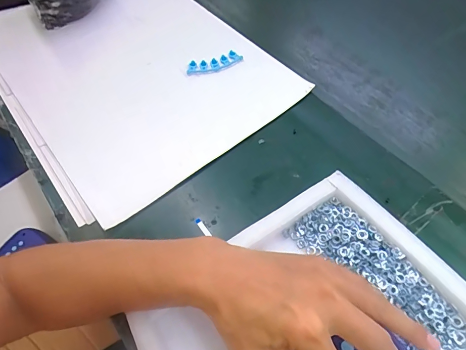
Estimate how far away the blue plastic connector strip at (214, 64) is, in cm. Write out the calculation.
Edge pixels: (186, 71), (243, 56)
Physical size ≈ 10.1 cm
Apparent size = √((243 - 186)² + (71 - 56)²) = 59 px
Focal length ≈ 340 px
Distance = focal length × physical size / apparent size = 340 × 10.1 / 59 = 58.2 cm
